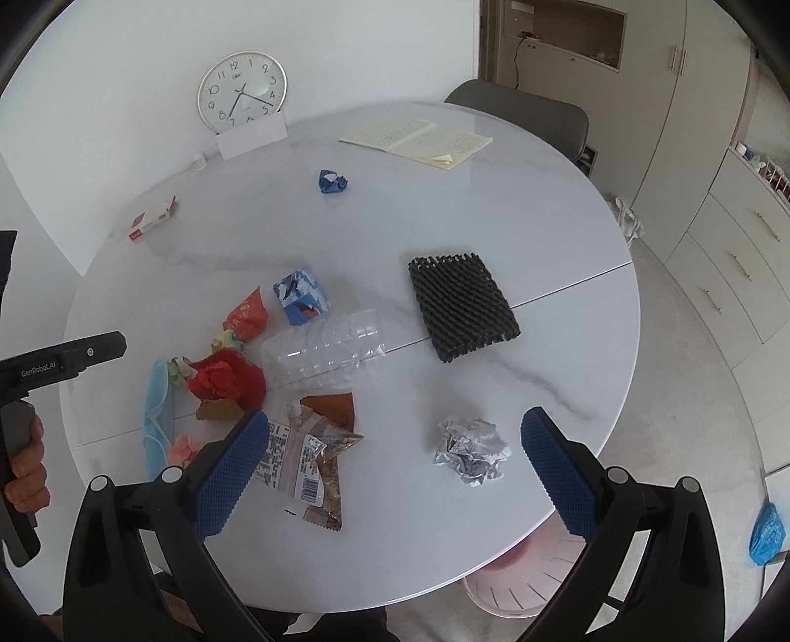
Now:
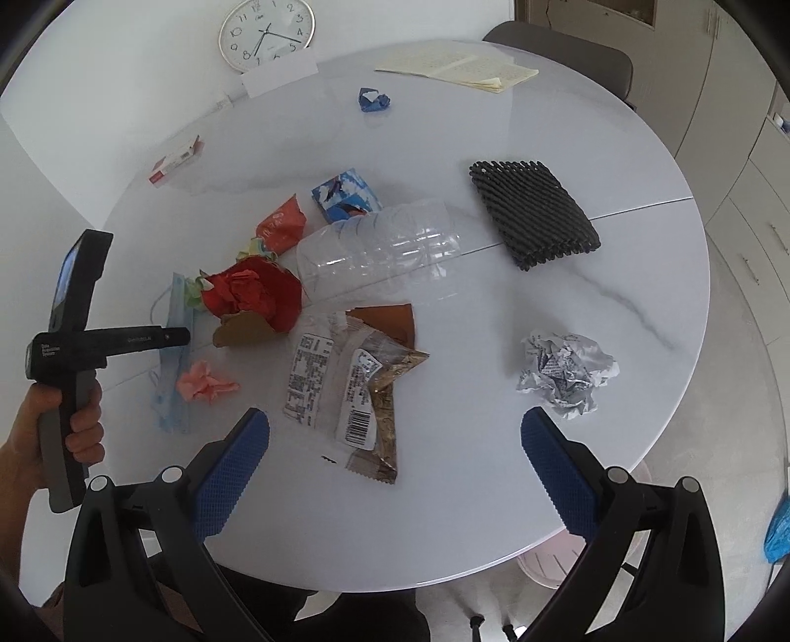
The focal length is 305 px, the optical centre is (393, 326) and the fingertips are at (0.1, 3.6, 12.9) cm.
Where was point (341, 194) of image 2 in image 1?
[297, 293]
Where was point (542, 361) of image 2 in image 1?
[450, 443]
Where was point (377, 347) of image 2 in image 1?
[323, 432]
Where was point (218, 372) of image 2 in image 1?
[199, 442]
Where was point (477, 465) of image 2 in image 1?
[404, 519]
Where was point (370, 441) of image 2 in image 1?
[319, 500]
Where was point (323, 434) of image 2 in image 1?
[284, 494]
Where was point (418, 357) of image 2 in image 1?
[355, 439]
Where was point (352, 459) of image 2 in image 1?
[307, 512]
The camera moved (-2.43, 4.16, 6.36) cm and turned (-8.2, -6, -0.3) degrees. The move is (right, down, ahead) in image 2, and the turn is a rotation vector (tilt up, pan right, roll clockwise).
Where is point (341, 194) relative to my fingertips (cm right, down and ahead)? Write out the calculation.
Same point in image 1: (297, 293)
Lens distortion: too large to triangulate
Depth ≈ 27.3 cm
Right of the camera ≈ -5.0 cm
Down from the camera ≈ -12.8 cm
From the fingertips = (right, down, depth) - fingertips = (-5.0, -12.8, 27.3) - (0.1, 3.6, 12.9) = (-5.1, -16.4, 14.4) cm
Is that point where the fingertips would close? no
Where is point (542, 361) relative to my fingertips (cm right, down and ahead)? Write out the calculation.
Same point in image 1: (450, 443)
Lens distortion: too large to triangulate
Depth ≈ 18.2 cm
Right of the camera ≈ 9.7 cm
Down from the camera ≈ 2.3 cm
From the fingertips = (right, down, depth) - fingertips = (9.7, 2.3, 18.2) - (0.1, 3.6, 12.9) = (9.6, -1.3, 5.3) cm
Is that point where the fingertips would close? no
